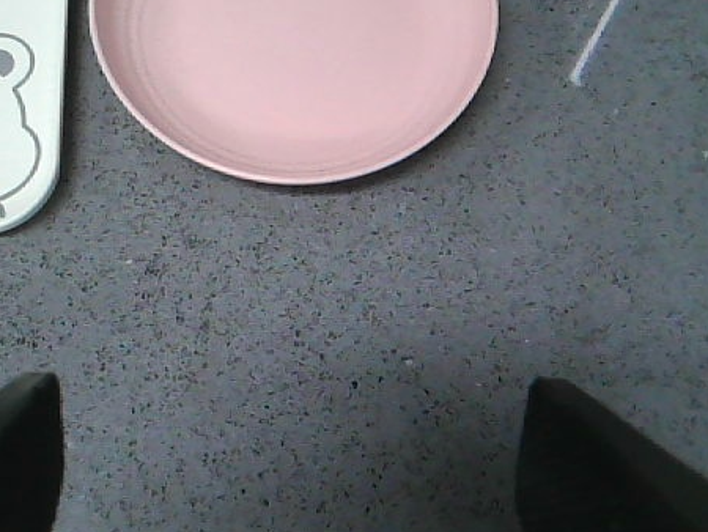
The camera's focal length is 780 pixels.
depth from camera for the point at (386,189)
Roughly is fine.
38 centimetres
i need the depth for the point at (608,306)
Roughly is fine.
37 centimetres
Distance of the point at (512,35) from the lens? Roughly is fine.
41 centimetres
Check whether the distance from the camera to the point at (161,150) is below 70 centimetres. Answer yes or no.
yes
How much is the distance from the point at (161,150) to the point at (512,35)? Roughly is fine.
19 centimetres
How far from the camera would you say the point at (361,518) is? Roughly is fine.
33 centimetres
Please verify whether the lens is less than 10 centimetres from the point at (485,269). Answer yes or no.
no
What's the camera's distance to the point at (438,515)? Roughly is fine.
33 centimetres
